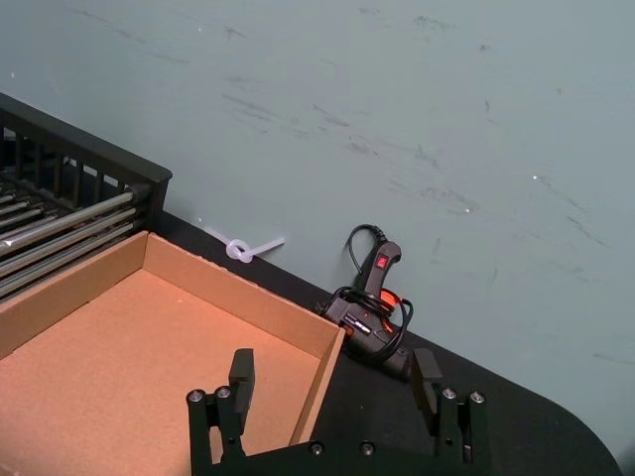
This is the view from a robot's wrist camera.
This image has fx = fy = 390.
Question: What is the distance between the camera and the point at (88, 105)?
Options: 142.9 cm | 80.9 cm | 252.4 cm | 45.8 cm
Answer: 45.8 cm

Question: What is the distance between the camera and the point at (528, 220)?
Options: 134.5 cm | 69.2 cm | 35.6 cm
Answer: 35.6 cm

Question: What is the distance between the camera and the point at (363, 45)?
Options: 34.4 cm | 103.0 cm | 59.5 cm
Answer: 34.4 cm

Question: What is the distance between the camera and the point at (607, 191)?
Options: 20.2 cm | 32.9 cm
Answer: 32.9 cm

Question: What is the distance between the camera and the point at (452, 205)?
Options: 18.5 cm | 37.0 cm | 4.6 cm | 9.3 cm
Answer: 37.0 cm

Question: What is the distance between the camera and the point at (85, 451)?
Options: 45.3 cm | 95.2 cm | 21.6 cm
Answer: 21.6 cm

